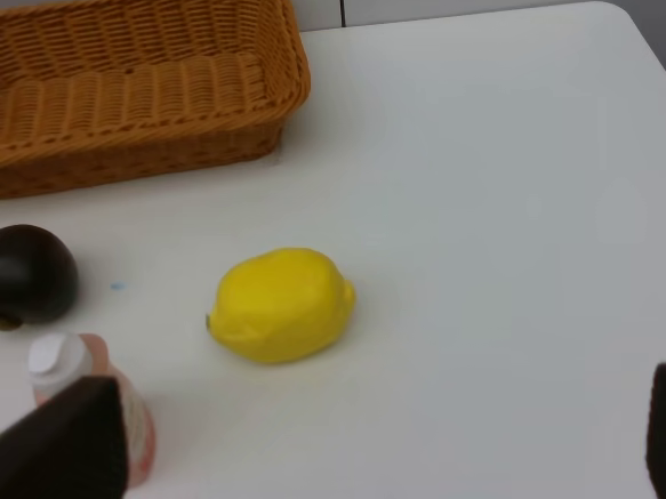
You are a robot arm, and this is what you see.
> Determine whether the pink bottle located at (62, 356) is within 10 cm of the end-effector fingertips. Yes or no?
no
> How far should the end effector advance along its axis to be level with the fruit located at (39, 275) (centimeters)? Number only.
28
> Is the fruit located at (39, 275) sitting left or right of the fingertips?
left
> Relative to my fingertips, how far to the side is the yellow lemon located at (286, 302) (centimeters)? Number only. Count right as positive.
-5
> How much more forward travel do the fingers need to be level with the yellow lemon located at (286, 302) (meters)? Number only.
0.25
